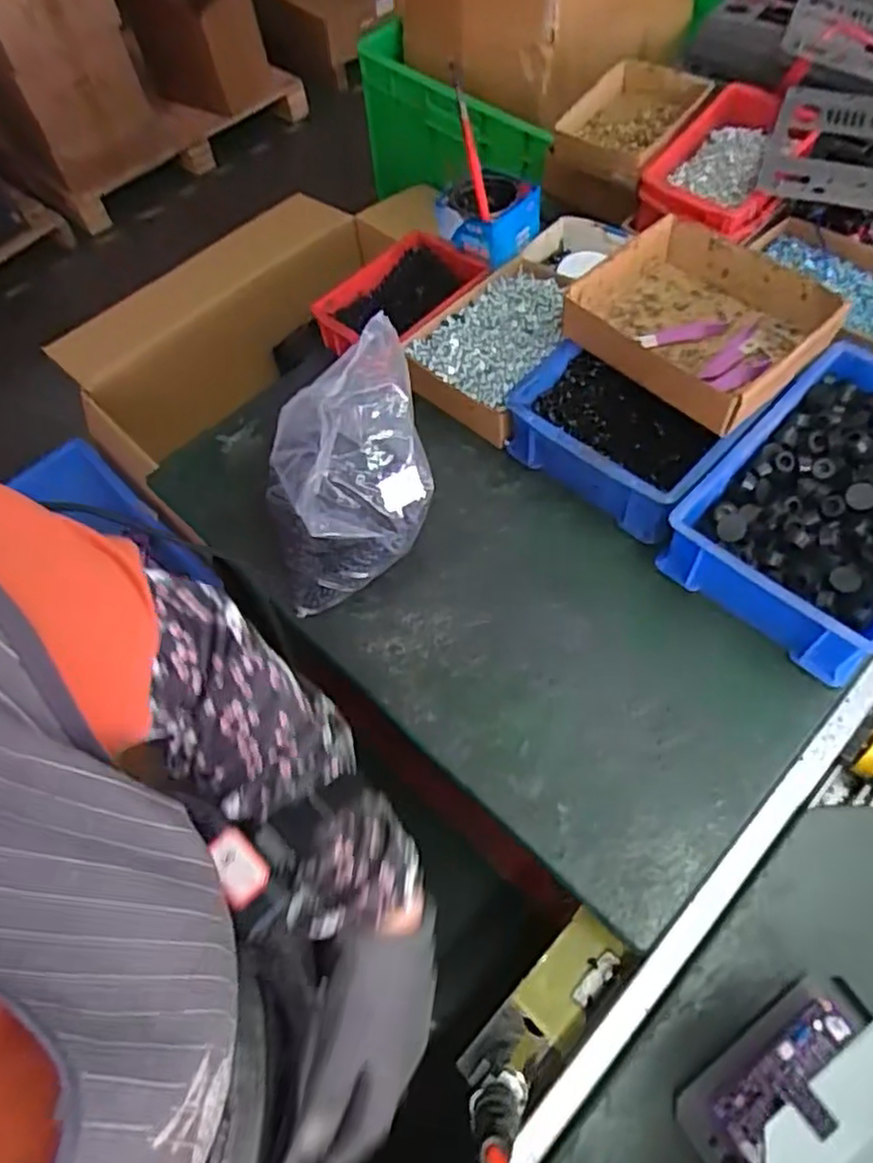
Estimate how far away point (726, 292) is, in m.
0.69
